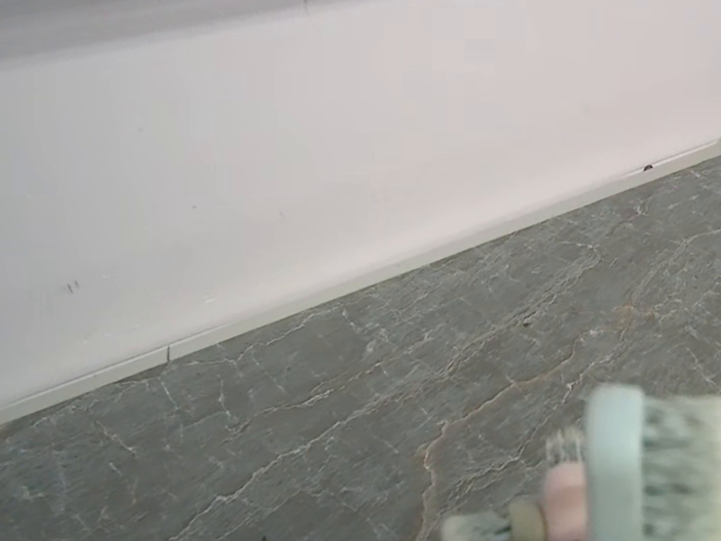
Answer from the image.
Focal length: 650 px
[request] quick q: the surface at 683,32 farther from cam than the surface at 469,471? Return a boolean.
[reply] true
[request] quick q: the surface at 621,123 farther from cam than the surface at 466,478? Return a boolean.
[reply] true
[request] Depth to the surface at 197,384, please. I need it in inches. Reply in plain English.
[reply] Close to 16.5 in.
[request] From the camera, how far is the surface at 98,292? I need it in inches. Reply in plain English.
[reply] The camera is 17.7 in from the surface at 98,292.
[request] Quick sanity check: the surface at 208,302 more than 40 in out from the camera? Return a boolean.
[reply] false
